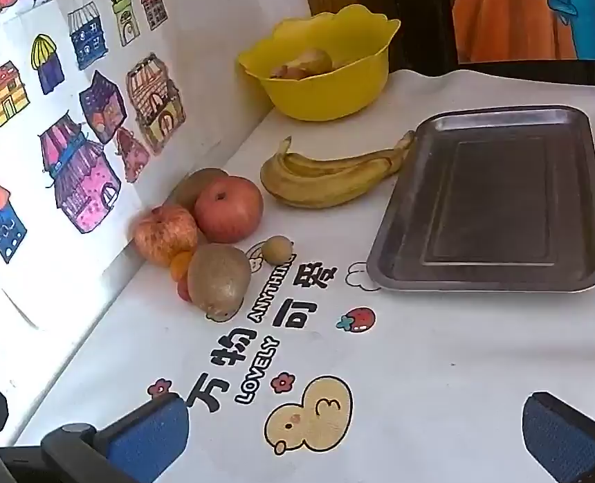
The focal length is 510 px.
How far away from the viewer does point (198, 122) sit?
64.5 cm

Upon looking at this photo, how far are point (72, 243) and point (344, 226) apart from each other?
271mm

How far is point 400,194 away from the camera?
514mm

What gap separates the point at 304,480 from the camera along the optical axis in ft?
1.05

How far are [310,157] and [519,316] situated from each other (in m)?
0.36

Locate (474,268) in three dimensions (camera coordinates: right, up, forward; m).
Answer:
(0.150, -0.022, 0.420)

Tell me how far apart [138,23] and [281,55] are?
271 mm

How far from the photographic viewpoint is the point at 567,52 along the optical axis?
0.89 metres

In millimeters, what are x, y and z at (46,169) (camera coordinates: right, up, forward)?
(-236, 69, 442)

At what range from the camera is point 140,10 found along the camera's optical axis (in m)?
0.53

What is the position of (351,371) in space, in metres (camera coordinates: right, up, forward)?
(0.040, -0.098, 0.379)

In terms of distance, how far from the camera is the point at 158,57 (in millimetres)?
569

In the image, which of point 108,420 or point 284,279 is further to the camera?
point 284,279

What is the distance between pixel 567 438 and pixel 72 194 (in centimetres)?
47.8

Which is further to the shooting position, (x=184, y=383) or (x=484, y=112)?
(x=484, y=112)

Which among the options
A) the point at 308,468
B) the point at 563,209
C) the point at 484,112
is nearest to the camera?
the point at 308,468

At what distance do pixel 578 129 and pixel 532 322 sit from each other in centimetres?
27.8

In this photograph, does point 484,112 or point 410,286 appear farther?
point 484,112

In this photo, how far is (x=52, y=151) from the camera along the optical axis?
446 millimetres

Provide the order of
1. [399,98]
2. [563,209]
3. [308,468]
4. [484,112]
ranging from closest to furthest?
[308,468]
[563,209]
[484,112]
[399,98]

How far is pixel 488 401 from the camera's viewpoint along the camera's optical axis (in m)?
0.32

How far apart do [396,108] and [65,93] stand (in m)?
0.43

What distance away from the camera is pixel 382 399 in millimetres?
353
